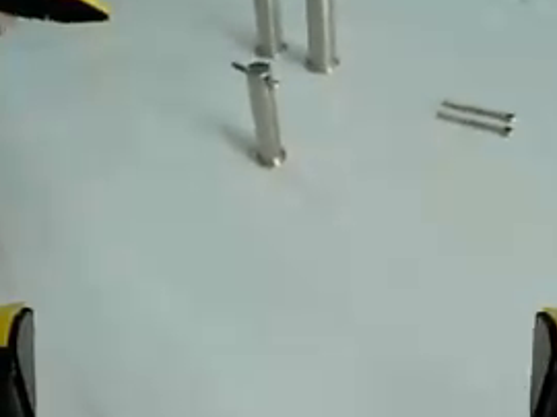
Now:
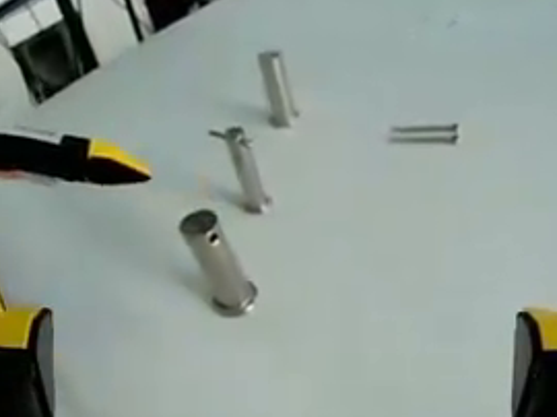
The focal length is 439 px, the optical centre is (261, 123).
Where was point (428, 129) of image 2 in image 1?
[480, 112]
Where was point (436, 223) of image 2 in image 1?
[465, 225]
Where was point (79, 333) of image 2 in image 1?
[45, 261]
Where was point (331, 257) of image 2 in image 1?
[339, 235]
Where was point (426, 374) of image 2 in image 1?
[411, 404]
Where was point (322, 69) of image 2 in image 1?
[374, 17]
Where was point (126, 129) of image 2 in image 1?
[150, 41]
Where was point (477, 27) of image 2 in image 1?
[546, 13]
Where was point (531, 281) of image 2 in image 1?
hidden
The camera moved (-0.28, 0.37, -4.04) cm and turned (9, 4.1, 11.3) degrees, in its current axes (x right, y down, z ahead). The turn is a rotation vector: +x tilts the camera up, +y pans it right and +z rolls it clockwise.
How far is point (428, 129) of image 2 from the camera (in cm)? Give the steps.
Match in image 1: (480, 112)
Lens distortion: too large to triangulate
Estimated depth ≈ 32.4 cm
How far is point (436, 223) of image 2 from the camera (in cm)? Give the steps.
Match in image 1: (465, 225)
Lens distortion: too large to triangulate
Estimated depth ≈ 24.4 cm
